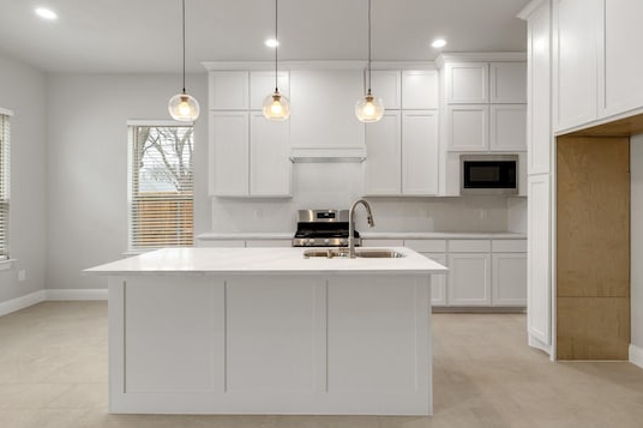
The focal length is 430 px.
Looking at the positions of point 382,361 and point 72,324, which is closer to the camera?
point 382,361

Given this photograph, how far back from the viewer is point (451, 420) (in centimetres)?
243

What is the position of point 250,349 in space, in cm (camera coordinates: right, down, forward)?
(-41, 77, 249)

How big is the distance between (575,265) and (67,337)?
4365 millimetres

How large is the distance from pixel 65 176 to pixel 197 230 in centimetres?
179

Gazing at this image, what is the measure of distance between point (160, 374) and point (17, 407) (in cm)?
93

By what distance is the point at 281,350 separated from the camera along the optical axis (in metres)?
2.49

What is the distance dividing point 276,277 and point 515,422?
1.56m

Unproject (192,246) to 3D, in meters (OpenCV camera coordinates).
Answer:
(-1.62, 0.41, 5.47)

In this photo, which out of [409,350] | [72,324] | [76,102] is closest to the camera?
[409,350]

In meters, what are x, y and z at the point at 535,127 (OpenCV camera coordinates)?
(1.78, -0.72, 3.56)

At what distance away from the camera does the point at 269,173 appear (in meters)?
5.01

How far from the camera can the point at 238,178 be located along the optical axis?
16.4ft

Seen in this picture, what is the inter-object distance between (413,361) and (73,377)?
93.0 inches

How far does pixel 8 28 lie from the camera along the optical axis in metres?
4.05

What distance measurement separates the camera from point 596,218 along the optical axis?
3286 millimetres

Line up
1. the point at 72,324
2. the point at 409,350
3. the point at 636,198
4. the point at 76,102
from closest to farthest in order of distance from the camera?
the point at 409,350 < the point at 636,198 < the point at 72,324 < the point at 76,102

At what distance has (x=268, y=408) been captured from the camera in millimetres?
2504

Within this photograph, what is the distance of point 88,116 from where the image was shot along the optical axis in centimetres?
546

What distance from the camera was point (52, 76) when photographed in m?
5.46

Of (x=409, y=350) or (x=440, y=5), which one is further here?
(x=440, y=5)

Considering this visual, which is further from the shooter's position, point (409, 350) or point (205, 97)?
point (205, 97)

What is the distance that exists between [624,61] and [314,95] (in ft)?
10.2
